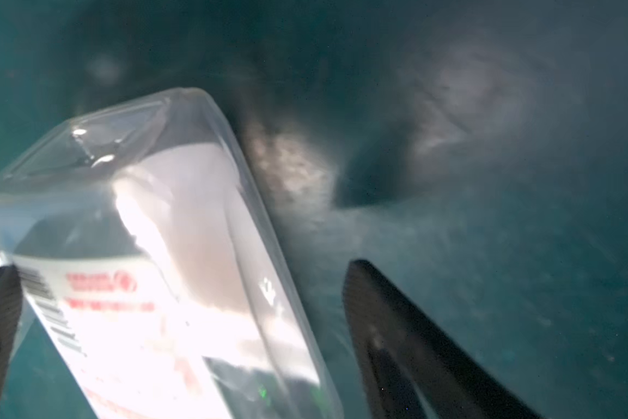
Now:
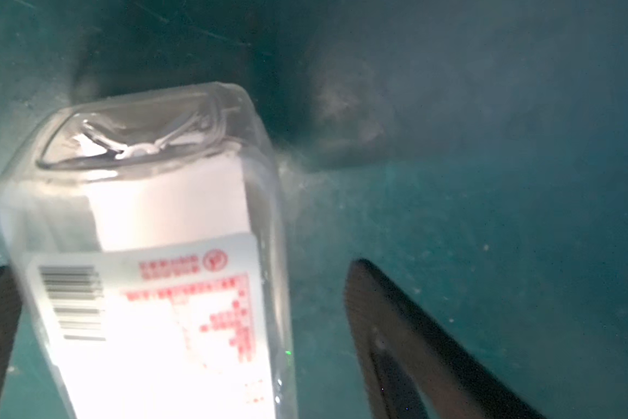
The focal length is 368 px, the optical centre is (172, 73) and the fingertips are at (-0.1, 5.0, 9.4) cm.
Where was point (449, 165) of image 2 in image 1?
[546, 169]
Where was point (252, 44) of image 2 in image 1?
[260, 76]
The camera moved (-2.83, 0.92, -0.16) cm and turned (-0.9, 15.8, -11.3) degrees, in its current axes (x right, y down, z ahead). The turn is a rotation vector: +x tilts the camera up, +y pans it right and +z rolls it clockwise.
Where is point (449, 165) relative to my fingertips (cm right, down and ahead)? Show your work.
In image 1: (546, 169)
Lens distortion: small
Corrected for the turn = (546, 169) rotated by (0.9, -15.8, 11.3) degrees = (362, 194)
Disparity in x = 362 − 449 = -87 px
Pixels from centre = 362 − 172 = 190 px
Depth = (focal length × move right − pixels from centre × move ahead) / disparity = (368 × (-2.83) − 190 × (-0.16)) / (-87) = (-1041.44 − (-30.4)) / (-87) = -1011.04 / (-87) = 11.6 cm
Right of the camera ≈ 8.7 cm
Down from the camera ≈ 2.7 cm
Offset = (right, down, depth) − fingertips = (8.7, 2.7, 11.6) − (-0.1, 5.0, 9.4) = (8.8, -2.3, 2.2) cm
If I closed now, would that point be between the fingertips? no
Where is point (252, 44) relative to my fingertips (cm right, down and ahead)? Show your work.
In image 1: (260, 76)
Lens distortion: small
Corrected for the turn = (260, 76) rotated by (0.9, -15.8, 11.3) degrees = (156, 77)
Disparity in x = 156 − 252 = -96 px
Pixels from centre = 156 − 172 = -16 px
Depth = (focal length × move right − pixels from centre × move ahead) / disparity = (368 × (-2.83) − (-16) × (-0.16)) / (-96) = (-1041.44 − 2.56) / (-96) = -1044 / (-96) = 10.9 cm
Right of the camera = (x − centre x) × depth / focal length = (252 − 172) × 10.9 / 368 = 2.4 cm
Down from the camera = (y − centre y) × depth / focal length = (44 − 73) × 10.9 / 368 = -0.9 cm
Offset = (right, down, depth) − fingertips = (2.4, -0.9, 10.9) − (-0.1, 5.0, 9.4) = (2.5, -5.9, 1.5) cm
If I closed now, would that point be between the fingertips? no
